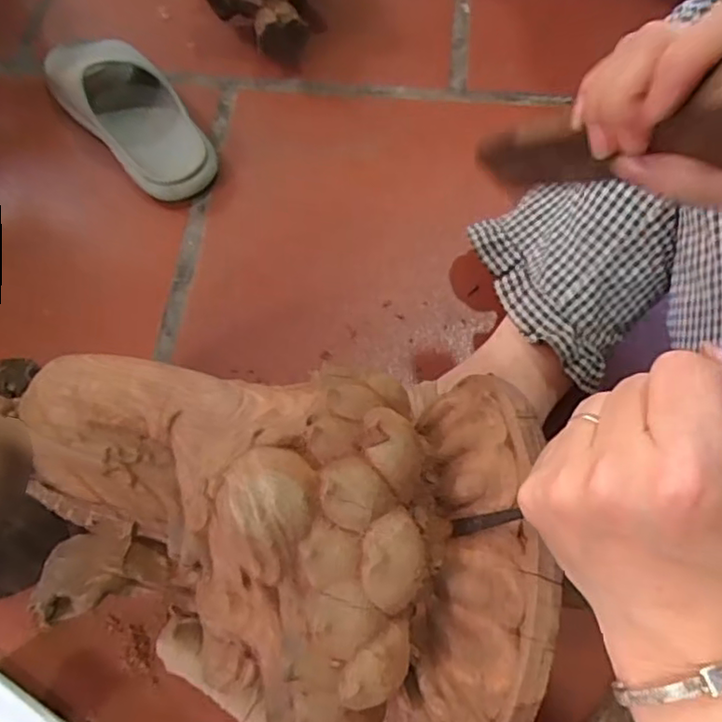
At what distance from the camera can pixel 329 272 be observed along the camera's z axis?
1.982ft

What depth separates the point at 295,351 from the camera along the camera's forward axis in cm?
56.6

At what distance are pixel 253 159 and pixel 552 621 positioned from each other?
0.537 m

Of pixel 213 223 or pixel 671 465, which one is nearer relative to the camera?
pixel 671 465

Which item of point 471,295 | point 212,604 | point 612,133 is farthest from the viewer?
point 471,295

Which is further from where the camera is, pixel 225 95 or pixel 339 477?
pixel 225 95

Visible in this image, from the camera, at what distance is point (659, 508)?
18.7cm

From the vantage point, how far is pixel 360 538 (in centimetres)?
28.1

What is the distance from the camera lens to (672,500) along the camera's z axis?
184mm

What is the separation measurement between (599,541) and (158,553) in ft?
0.914

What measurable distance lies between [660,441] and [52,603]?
0.341m

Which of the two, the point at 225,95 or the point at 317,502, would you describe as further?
the point at 225,95

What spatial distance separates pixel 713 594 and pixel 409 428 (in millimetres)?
151

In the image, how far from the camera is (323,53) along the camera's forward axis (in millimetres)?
691

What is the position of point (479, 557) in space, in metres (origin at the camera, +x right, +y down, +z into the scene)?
(0.058, 0.096, 0.302)

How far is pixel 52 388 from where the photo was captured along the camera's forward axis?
0.339 meters

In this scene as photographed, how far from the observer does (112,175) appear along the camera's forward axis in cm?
64.9

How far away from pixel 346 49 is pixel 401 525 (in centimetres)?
58.9

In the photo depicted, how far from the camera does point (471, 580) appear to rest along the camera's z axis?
30.0 centimetres

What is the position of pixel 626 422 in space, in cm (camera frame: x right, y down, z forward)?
(9.0, 2.1, 21.1)

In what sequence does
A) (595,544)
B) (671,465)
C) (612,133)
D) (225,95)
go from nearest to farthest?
1. (671,465)
2. (595,544)
3. (612,133)
4. (225,95)

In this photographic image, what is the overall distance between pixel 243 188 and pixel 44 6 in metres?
0.360

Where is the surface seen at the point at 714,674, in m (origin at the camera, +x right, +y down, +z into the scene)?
(0.115, 0.102, 0.201)
